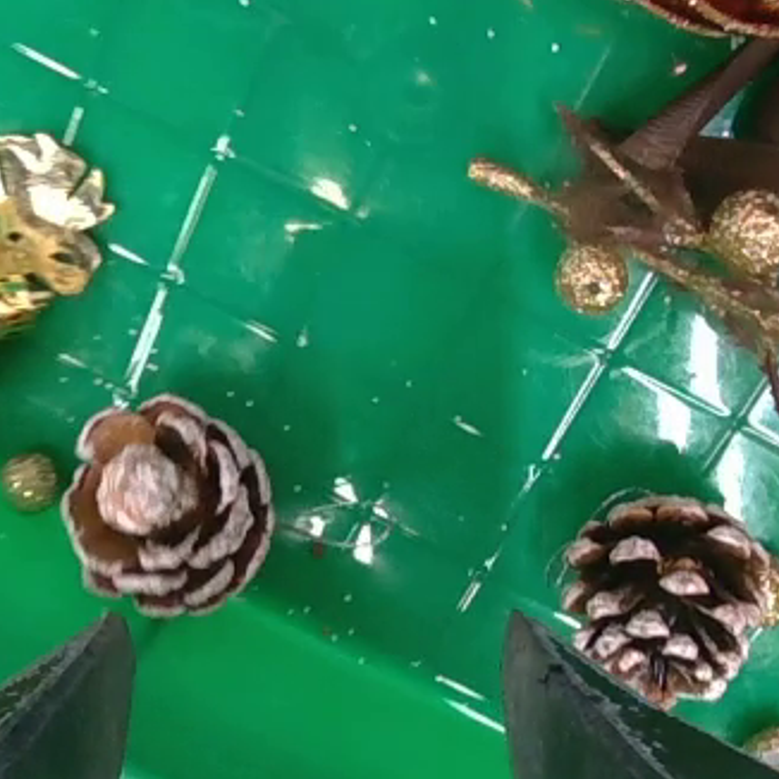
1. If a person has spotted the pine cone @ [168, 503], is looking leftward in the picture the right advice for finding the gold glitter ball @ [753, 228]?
no
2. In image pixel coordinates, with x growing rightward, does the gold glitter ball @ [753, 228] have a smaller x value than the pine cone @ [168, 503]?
no
